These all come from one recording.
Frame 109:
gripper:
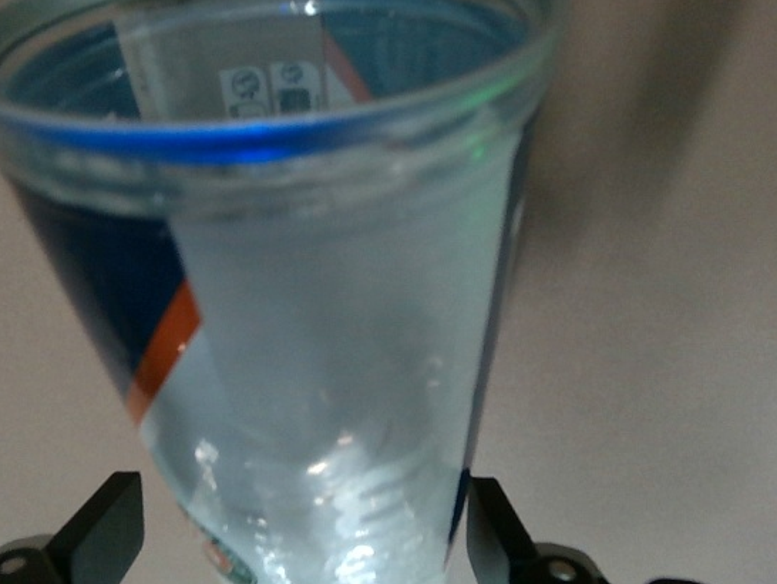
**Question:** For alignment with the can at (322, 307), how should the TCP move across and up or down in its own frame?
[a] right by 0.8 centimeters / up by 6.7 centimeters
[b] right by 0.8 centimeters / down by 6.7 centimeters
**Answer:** a

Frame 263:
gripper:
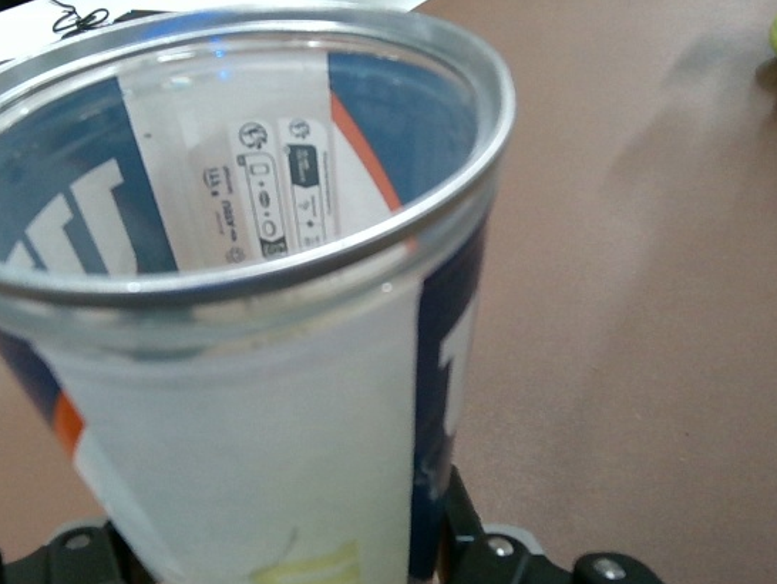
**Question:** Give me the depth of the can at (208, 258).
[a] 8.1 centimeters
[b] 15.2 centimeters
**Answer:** b

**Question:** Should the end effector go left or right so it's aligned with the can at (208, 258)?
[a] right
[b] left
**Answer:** b

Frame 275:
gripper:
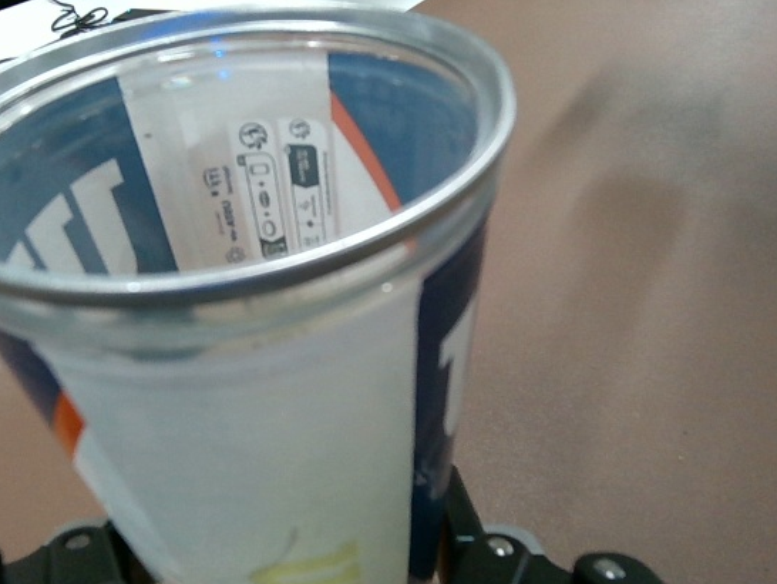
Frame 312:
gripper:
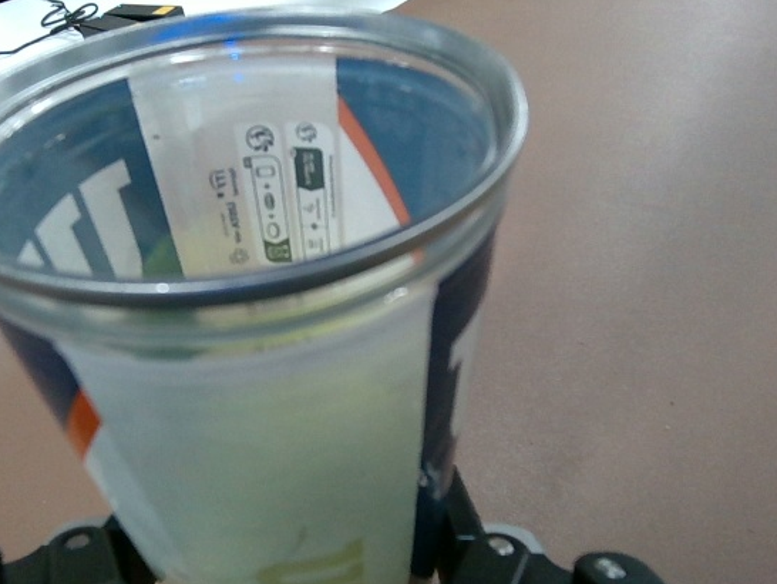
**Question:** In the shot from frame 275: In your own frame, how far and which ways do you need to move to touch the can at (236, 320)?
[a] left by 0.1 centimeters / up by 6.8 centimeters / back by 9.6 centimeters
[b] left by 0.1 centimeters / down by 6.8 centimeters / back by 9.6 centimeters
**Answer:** a

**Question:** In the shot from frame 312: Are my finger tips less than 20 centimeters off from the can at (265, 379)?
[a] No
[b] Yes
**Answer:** b

